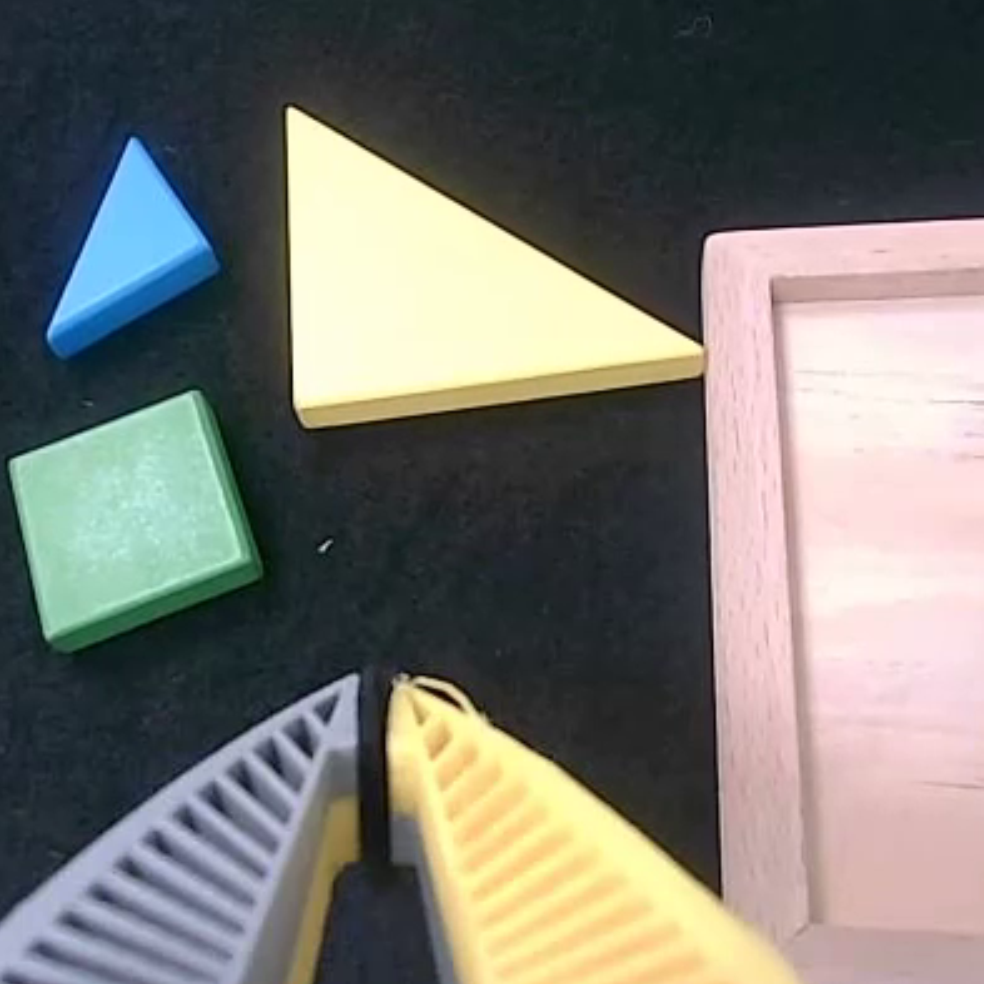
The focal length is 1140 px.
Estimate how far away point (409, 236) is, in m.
0.20
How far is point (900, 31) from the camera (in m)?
0.21
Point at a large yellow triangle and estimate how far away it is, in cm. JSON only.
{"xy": [421, 309], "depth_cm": 19.7}
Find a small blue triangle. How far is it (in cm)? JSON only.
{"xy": [143, 254], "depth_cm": 20.7}
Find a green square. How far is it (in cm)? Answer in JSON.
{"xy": [133, 522], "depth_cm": 18.5}
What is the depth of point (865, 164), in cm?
19.9
